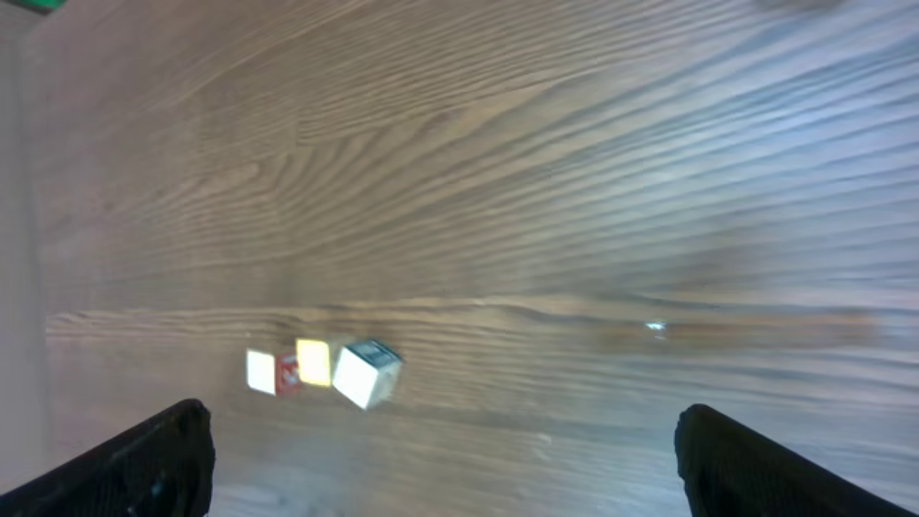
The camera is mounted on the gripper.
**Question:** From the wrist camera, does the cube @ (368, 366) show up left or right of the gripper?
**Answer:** left

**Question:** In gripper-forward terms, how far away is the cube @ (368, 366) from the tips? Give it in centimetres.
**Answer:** 17.3cm

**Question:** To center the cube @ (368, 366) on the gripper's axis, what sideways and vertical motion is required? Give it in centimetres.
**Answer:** left: 5.8cm / down: 11.9cm

